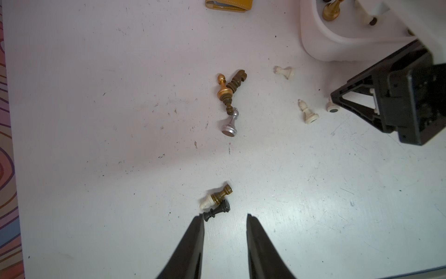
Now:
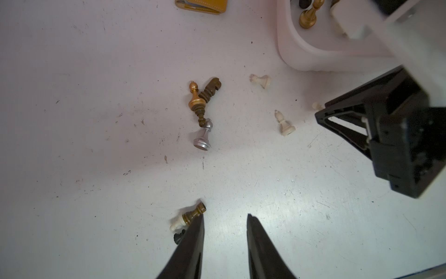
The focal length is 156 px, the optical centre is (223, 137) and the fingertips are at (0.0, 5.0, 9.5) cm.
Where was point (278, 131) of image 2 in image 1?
[301, 119]
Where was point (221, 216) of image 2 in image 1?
[246, 198]
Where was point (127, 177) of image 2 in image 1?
[161, 160]
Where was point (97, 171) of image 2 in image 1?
[136, 155]
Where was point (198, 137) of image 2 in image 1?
[226, 123]
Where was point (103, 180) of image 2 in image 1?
[141, 162]
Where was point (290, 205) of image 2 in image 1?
[313, 191]
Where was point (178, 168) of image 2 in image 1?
[206, 153]
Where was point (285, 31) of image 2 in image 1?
[310, 21]
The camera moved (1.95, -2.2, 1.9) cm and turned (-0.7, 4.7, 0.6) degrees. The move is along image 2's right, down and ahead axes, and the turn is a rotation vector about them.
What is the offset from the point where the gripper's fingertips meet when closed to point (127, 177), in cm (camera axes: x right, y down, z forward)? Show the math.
Same point in image 1: (161, 160)
Lens distortion: small
With the camera's turn undone = (161, 160) rotated by (0.7, -4.7, -0.6) degrees = (146, 160)
Disparity in x = 146 − 127 = 19 px
Pixels from centre = 146 − 223 = -77 px
Depth = (focal length × move right − pixels from centre × move ahead) / disparity = (156 × 1.95 − (-77) × 1.9) / 19 = (304.2 − (-146.3)) / 19 = 450.5 / 19 = 23.7 cm
Right of the camera ≈ -14.7 cm
Down from the camera ≈ 5.8 cm
Offset = (right, down, depth) − fingertips = (-14.7, 5.8, 23.7) − (0.0, 5.0, 9.5) = (-14.7, 0.8, 14.2) cm
Is that point where the fingertips would close? no
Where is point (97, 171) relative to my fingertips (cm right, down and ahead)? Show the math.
Same point in image 1: (136, 155)
Lens distortion: small
With the camera's turn undone = (136, 155) rotated by (0.7, -4.7, -0.6) degrees = (119, 155)
Disparity in x = 119 − 97 = 22 px
Pixels from centre = 119 − 223 = -104 px
Depth = (focal length × move right − pixels from centre × move ahead) / disparity = (156 × 1.95 − (-104) × 1.9) / 22 = (304.2 − (-197.6)) / 22 = 501.8 / 22 = 22.8 cm
Right of the camera ≈ -18.5 cm
Down from the camera ≈ 4.8 cm
Offset = (right, down, depth) − fingertips = (-18.5, 4.8, 22.8) − (0.0, 5.0, 9.5) = (-18.5, -0.2, 13.3) cm
Is that point where the fingertips would close? no
